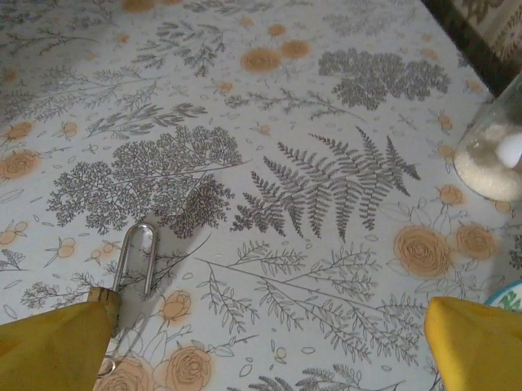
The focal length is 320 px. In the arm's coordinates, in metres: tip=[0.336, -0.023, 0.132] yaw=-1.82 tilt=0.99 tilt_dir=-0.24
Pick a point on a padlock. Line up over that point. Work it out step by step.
Padlock: at (134, 259)
Where the gripper would land: (267, 355)
Gap right in the image ≈ -0.093 m
Gap up in the image ≈ 0.062 m
Image right, in the arm's axes = (cos(yaw), sin(yaw)) = (cos(-1.82), sin(-1.82)) = (-0.247, -0.969)
Image up, in the arm's axes = (-sin(yaw), cos(yaw)) = (0.969, -0.247)
Move = gap right × image right + gap up × image up = -0.093 × (-0.247, -0.969) + 0.062 × (0.969, -0.247) = (0.083, 0.075) m
New position = tip + move = (0.336, -0.023) + (0.083, 0.075) = (0.419, 0.052) m
Distance to move = √(0.083² + 0.075²) = 0.112 m
Lined up before the move (within 0.02 m)? 0.112 ≥ 0.02, so no
